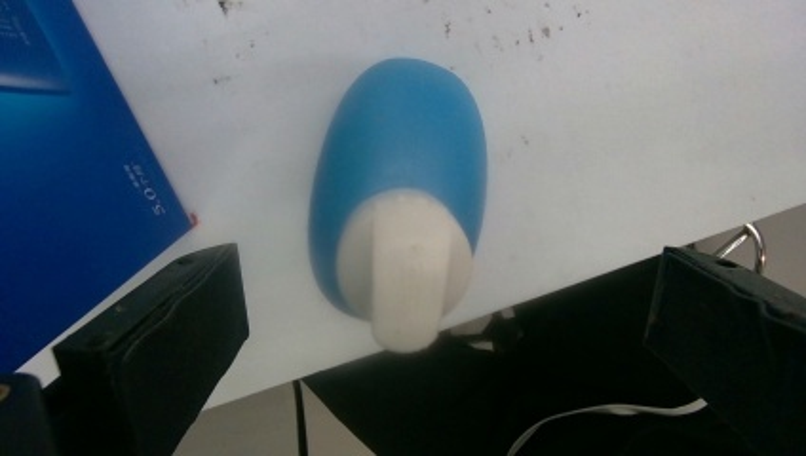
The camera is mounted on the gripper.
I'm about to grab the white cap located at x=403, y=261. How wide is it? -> 3.2 cm
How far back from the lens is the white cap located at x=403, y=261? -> 9.1 cm
